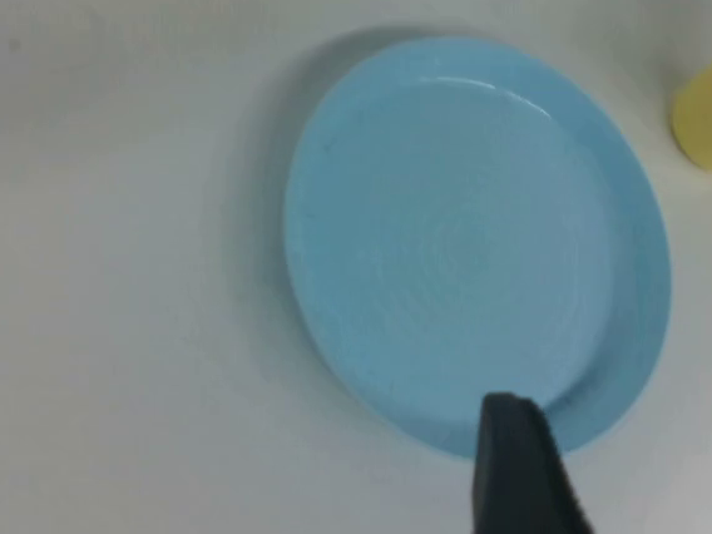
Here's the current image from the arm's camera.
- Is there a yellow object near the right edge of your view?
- Yes, part of a yellow object is visible near the right edge.
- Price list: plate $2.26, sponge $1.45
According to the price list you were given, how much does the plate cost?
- The plate costs $2.26.
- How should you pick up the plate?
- Grip it firmly but gently by its rim and keep it level as you lift.
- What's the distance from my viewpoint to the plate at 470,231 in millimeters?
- about 337 mm
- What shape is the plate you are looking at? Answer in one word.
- Round
